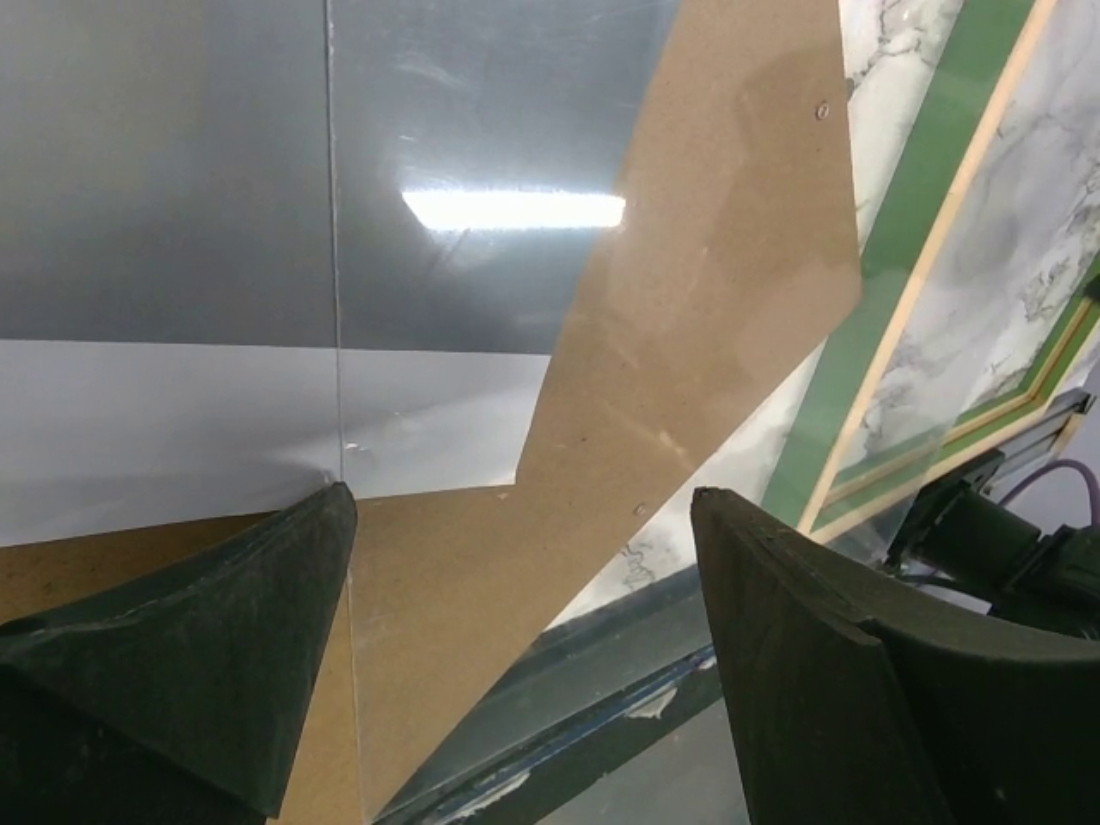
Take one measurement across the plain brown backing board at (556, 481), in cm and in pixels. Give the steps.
Actual size ~ 25.7 cm
Edges: (363, 784), (839, 42)
Apparent size = sqrt((839 - 363)**2 + (784 - 42)**2) = 882 px
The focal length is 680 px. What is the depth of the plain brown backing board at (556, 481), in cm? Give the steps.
Depth = focal length * actual size / apparent size = 680 * 25.7 / 882 = 19.8 cm
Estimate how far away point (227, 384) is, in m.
0.12
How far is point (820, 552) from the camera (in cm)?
10.2
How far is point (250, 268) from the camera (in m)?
0.11
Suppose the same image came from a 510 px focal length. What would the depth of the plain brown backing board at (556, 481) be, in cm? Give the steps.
Depth = focal length * actual size / apparent size = 510 * 25.7 / 882 = 14.9 cm
